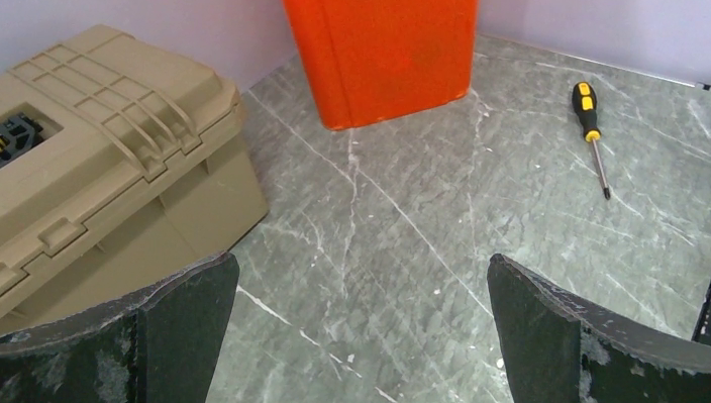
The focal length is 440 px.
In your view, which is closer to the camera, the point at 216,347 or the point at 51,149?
the point at 216,347

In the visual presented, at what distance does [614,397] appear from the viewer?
67 millimetres

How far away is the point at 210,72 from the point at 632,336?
0.41 m

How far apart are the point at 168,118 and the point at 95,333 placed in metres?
0.34

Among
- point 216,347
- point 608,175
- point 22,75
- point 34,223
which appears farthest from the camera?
point 608,175

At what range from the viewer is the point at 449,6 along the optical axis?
1.772 ft

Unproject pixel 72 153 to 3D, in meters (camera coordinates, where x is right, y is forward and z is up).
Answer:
(-0.222, 0.352, 0.038)

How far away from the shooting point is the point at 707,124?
548mm

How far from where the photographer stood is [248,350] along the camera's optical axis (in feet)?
1.47

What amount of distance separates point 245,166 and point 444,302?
26.1cm

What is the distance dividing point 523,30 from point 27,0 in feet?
2.38

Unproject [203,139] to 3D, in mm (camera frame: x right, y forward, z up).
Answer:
(-138, 406, 56)

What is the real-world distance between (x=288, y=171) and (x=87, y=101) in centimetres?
26.6

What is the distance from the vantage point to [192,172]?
0.43 meters

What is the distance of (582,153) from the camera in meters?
0.55

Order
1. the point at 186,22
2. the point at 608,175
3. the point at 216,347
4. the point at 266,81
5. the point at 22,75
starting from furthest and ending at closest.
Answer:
the point at 266,81
the point at 186,22
the point at 608,175
the point at 22,75
the point at 216,347

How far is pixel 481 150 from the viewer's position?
58.2 cm

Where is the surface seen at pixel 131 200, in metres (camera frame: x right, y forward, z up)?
(-0.187, 0.375, 0.001)

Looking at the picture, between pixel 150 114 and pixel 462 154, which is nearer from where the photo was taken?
pixel 150 114

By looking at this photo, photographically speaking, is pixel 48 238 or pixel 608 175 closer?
pixel 48 238

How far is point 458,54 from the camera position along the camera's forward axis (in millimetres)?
598

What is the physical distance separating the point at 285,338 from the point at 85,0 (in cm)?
47.1

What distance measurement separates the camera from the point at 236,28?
0.71 meters
